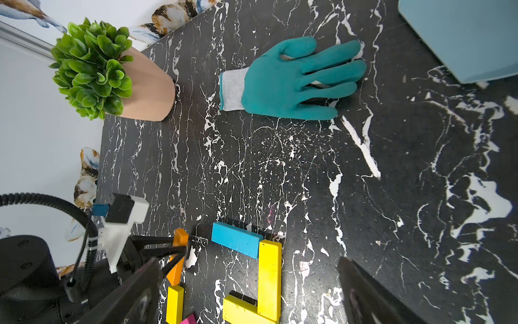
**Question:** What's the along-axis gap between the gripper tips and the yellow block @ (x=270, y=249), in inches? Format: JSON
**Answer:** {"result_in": 4.5}

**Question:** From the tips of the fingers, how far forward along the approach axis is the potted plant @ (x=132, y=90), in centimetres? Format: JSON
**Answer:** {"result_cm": 27.5}

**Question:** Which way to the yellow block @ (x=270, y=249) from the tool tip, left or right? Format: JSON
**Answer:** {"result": "right"}

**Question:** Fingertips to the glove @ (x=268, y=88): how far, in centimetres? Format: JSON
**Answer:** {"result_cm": 23.3}

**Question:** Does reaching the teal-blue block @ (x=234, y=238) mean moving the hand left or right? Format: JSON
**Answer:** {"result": "left"}

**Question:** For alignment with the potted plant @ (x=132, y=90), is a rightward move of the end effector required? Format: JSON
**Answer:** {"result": false}

